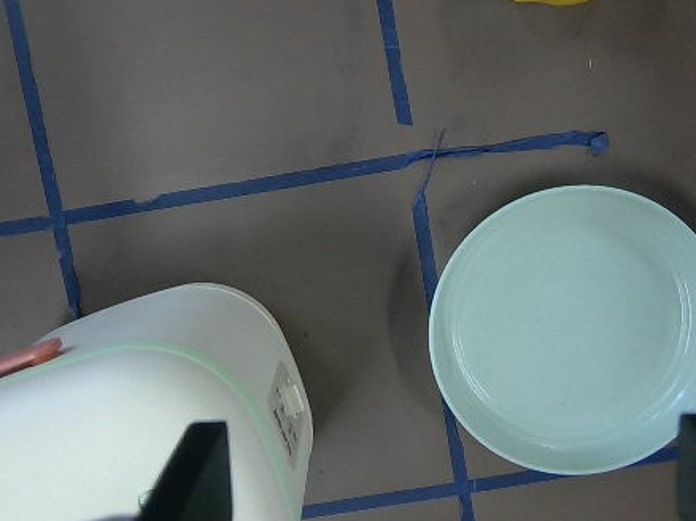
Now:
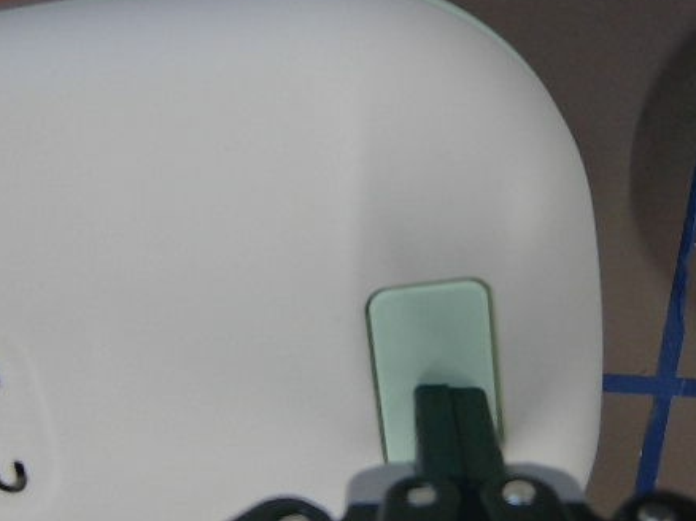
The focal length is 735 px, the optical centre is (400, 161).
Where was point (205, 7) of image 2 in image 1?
[54, 380]
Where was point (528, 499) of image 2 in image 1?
on the gripper
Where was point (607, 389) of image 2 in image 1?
[427, 499]
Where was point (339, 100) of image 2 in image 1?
[112, 412]
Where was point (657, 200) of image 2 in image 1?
[416, 365]
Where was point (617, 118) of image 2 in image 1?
[374, 320]
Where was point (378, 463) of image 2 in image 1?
out of view
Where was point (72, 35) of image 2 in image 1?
out of view
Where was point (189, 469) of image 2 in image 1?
out of view
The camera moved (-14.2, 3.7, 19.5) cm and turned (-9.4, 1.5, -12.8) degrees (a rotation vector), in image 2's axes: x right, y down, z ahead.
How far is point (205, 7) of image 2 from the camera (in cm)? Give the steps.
Same point in image 1: (54, 380)
Lens distortion: small
Corrected for the turn = (54, 380) rotated by (9.4, -1.5, 12.8) degrees = (13, 175)
Shift in x = 13 - 205 = -192 px
Pixels from centre = 13 - 400 = -387 px
Depth = (focal length * move right - pixels from centre * move ahead) / shift = (735 * (-14.2) - (-387) * 19.5) / (-192) = (-10437 - (-7546.5)) / (-192) = -2890.5 / (-192) = 15.1 cm
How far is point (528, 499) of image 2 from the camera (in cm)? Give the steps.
Same point in image 1: it moves with the camera, so can't triangulate
Depth by eye ~ 11.2 cm
